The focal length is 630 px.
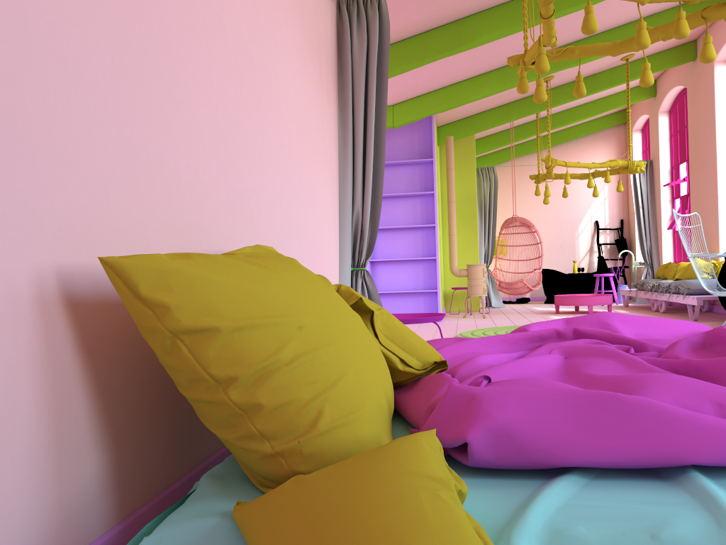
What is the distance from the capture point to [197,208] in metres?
2.08

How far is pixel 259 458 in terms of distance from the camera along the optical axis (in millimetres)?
1368

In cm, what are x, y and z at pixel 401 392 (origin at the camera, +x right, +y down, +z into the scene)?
(13, 39, 217)

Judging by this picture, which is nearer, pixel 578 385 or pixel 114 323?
pixel 114 323

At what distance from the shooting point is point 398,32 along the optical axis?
6.03m

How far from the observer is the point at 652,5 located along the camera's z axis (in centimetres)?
742

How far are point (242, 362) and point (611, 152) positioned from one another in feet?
46.0

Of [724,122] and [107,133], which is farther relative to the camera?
[724,122]

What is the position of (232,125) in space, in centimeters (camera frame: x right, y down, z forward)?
(-50, -59, 243)

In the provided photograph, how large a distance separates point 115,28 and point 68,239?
60cm

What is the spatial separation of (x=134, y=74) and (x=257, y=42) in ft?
3.85

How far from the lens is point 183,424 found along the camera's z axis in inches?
75.6

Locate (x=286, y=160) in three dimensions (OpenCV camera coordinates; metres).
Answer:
(-0.38, -0.60, 3.17)

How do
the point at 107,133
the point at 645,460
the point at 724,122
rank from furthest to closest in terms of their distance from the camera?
the point at 724,122, the point at 107,133, the point at 645,460

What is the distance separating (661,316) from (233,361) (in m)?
8.58

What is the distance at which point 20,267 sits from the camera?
124cm

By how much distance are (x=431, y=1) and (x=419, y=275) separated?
4437 mm

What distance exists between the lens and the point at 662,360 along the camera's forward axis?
1983mm

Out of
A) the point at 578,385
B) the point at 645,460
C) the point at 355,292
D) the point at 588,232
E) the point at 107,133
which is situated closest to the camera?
the point at 645,460

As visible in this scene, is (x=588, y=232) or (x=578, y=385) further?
(x=588, y=232)

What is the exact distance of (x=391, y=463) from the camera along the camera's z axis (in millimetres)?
1167

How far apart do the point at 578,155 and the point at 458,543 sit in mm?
14090

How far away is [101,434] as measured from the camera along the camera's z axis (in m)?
1.49
